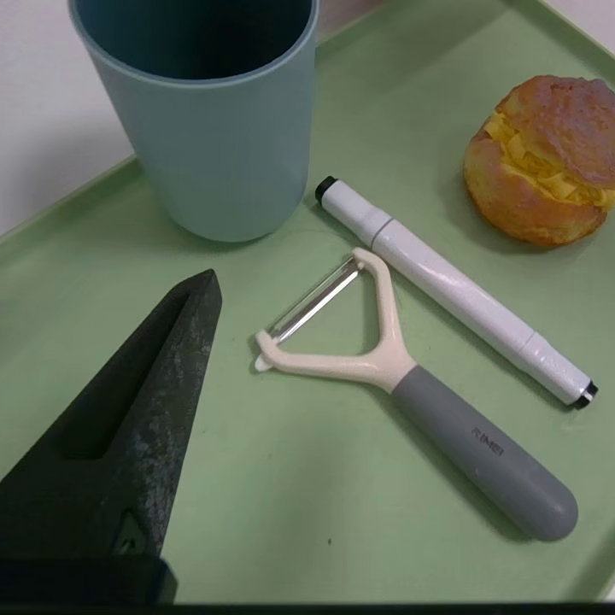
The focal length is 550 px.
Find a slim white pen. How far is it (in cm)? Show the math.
Pixel: (380, 231)
Opposite edges: (320, 184), (590, 400)
Apparent span = sqrt((590 - 320)**2 + (400 - 184)**2) = 346 px
Actual span ~ 15.2 cm
Depth = focal length * actual span / apparent span = 550 * 15.2 / 346 = 24.2 cm
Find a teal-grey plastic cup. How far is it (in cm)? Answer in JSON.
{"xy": [202, 61], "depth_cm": 22.3}
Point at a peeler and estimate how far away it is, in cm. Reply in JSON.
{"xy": [517, 483], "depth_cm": 20.5}
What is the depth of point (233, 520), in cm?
20.7
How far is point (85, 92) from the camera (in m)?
0.278
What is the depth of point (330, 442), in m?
0.223
